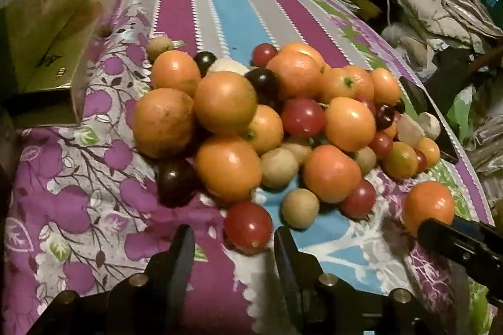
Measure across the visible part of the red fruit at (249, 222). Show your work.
Actual span ~ 2.7 cm
Opposite edges: (240, 252), (256, 203)
Span in pixels = sqrt((256 - 240)**2 + (252 - 203)**2) = 52 px
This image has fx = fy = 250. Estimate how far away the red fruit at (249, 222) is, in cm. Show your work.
Depth = focal length * actual span / span in pixels = 250 * 2.7 / 52 = 13.0 cm
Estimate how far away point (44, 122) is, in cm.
11.6
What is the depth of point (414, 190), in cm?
14.0
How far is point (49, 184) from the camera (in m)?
0.109
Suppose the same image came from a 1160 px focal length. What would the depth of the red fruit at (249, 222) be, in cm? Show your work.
Depth = focal length * actual span / span in pixels = 1160 * 2.7 / 52 = 60.2 cm
